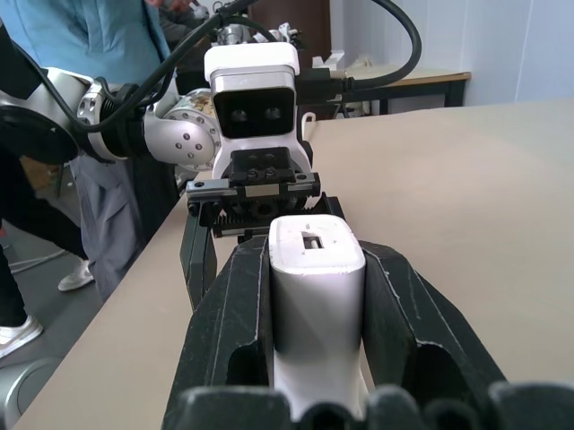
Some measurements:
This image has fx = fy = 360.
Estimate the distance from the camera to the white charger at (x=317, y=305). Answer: Approximately 7.9cm
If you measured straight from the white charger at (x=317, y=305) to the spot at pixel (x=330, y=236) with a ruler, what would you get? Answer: Approximately 1.9cm
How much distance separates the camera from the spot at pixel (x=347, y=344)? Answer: Approximately 8.3cm
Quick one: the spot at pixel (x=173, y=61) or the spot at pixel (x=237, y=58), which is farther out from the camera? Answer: The spot at pixel (x=173, y=61)
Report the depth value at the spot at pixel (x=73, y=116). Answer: Approximately 27.8cm
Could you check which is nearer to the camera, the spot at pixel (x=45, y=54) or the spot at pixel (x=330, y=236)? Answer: The spot at pixel (x=330, y=236)
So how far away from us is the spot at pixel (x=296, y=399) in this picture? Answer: Approximately 8.8cm
